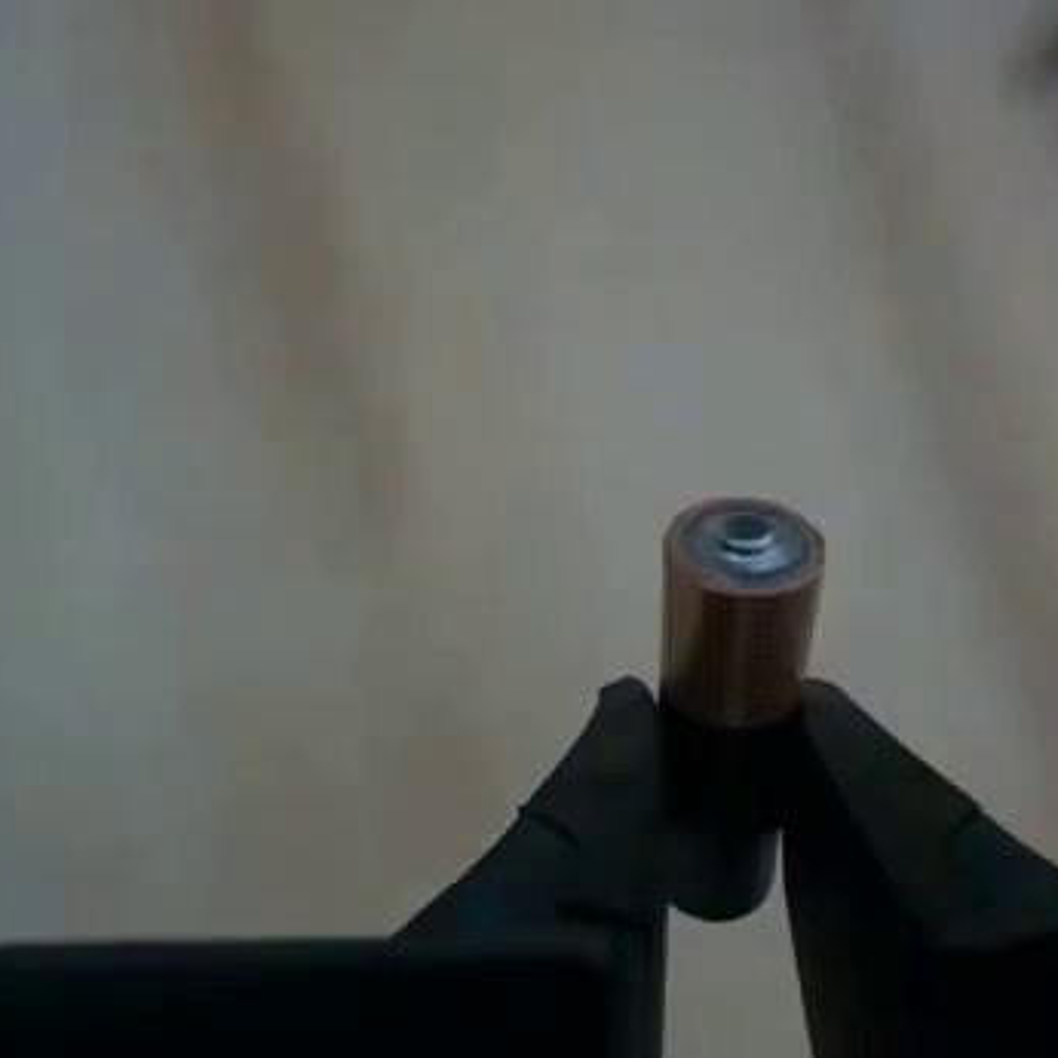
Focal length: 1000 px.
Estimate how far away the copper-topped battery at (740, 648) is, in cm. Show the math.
True span: about 2.1 cm
Endpoints: (739, 728), (744, 501)
Span in pixels = sqrt((744 - 739)^2 + (728 - 501)^2) = 227 px
Depth = focal length * true span / span in pixels = 1000 * 2.1 / 227 = 9.3 cm
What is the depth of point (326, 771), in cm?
16.7
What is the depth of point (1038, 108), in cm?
23.9
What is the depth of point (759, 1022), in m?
0.18
